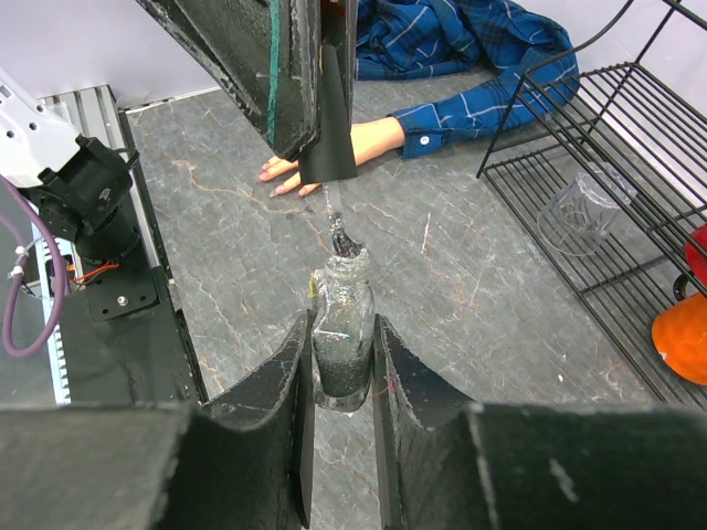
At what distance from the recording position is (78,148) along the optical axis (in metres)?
0.393

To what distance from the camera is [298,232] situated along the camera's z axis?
0.550m

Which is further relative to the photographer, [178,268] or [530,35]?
[530,35]

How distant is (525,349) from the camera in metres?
0.484

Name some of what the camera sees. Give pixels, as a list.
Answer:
- small glass bottle [343,315]

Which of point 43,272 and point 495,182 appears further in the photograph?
point 495,182

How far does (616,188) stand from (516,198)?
127 mm

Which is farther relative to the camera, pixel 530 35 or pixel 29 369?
pixel 530 35

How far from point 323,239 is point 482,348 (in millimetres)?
230

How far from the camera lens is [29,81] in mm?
624

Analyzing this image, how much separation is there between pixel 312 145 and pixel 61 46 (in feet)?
2.283

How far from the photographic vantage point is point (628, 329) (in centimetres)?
50.2

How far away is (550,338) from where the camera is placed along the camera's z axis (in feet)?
1.619

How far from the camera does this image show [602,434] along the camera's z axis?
0.034 meters

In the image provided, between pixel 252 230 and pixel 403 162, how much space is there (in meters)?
0.239

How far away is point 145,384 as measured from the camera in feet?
1.437

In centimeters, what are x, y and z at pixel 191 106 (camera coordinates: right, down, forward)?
(-24.7, -24.6, 66.3)

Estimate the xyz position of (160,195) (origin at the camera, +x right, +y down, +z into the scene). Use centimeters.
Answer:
(-25.2, -9.2, 56.7)
